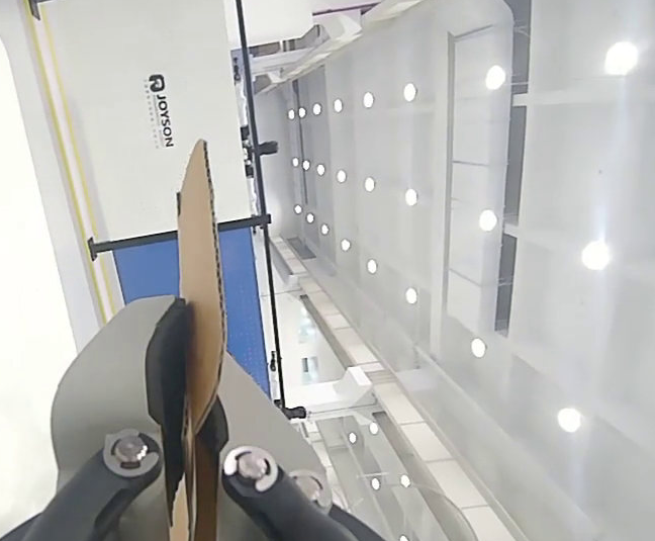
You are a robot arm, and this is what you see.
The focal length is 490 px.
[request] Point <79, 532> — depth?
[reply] Depth: 6.3 centimetres.
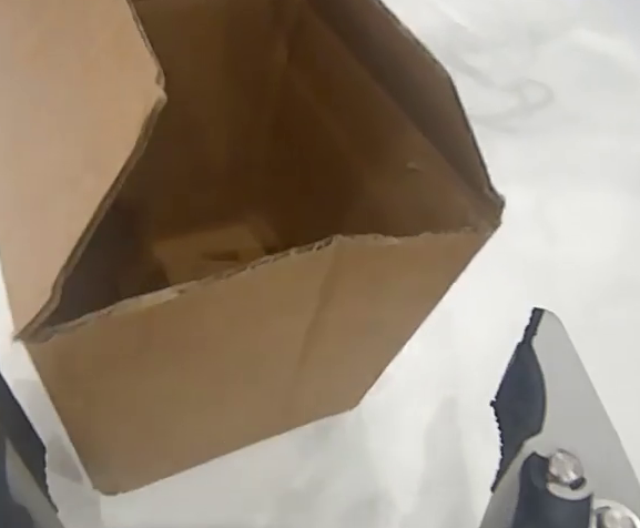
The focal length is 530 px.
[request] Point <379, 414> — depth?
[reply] Depth: 16.2 centimetres.
